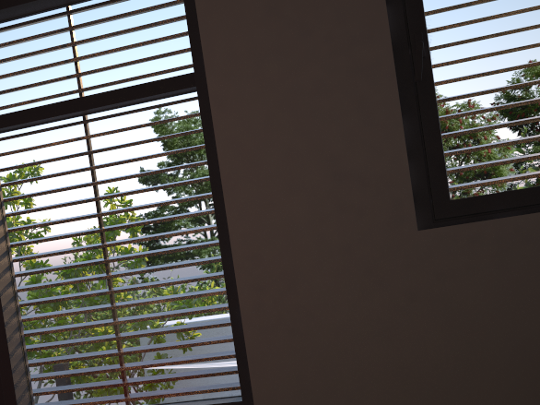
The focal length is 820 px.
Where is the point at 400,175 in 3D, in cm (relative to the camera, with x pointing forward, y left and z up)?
(319, -49, 10)

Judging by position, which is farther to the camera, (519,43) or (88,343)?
(88,343)

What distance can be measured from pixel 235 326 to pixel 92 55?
4.45 feet

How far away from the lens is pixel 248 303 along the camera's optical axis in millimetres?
3286

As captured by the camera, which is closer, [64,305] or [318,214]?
[318,214]

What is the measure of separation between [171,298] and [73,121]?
91cm

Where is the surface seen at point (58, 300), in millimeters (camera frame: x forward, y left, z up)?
(3634, 962, -441)

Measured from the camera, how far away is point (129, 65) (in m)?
3.61

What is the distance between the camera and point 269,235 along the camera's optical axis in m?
3.28

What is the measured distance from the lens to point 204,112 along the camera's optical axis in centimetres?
341

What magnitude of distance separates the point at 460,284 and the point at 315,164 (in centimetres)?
72

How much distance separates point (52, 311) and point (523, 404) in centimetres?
204

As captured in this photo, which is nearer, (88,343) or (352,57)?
(352,57)

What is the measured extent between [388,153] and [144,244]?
1125 mm

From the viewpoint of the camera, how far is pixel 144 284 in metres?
3.56

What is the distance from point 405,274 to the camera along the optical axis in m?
3.18

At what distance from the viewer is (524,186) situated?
125 inches

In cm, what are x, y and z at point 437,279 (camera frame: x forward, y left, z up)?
(315, -63, -29)

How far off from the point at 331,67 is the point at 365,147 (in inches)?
13.2

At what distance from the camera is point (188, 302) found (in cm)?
352

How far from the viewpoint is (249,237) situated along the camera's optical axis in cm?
330
